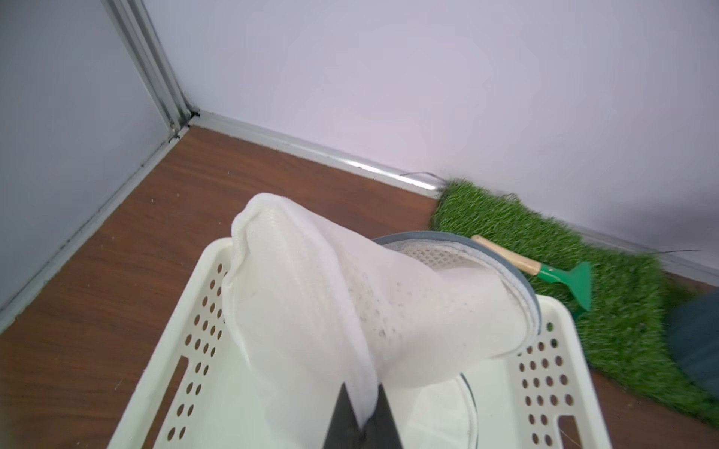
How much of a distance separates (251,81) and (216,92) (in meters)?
0.076

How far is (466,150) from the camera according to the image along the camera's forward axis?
371mm

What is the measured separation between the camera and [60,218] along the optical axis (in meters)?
0.305

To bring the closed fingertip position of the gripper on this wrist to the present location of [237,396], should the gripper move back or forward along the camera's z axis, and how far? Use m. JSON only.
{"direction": "forward", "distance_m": 0.139}

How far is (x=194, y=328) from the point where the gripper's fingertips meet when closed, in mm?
165

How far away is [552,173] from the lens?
1.177 ft

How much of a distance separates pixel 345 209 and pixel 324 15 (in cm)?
21.6

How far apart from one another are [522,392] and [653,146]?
1.017 ft

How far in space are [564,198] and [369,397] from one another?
1.488ft

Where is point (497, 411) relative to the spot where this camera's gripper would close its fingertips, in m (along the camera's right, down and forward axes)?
(0.143, 0.112, 0.167)

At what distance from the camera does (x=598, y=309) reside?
0.332 metres

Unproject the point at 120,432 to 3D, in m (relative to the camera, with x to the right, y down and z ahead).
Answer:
(-0.142, 0.104, 0.148)

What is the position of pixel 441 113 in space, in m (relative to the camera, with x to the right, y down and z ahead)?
(0.111, -0.166, 0.341)

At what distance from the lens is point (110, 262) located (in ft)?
0.925

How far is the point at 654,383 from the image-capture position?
29.9 centimetres

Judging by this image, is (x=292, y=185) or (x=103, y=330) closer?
(x=103, y=330)

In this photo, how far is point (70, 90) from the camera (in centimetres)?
28.6

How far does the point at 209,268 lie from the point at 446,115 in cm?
33.1

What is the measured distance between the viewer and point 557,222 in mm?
394

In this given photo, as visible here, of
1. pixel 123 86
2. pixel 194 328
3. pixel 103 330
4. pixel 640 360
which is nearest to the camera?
pixel 194 328

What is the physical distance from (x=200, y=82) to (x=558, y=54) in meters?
0.486

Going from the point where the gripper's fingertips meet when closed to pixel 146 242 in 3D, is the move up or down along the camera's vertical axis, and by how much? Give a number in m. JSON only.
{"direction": "up", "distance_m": 0.053}

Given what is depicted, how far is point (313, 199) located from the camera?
367 millimetres

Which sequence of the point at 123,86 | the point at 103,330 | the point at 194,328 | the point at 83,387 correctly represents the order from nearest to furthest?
1. the point at 194,328
2. the point at 83,387
3. the point at 103,330
4. the point at 123,86

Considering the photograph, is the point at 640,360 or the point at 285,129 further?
the point at 285,129

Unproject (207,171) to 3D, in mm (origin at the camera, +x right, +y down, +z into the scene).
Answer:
(-220, -98, 363)

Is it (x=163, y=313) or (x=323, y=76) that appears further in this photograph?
(x=323, y=76)
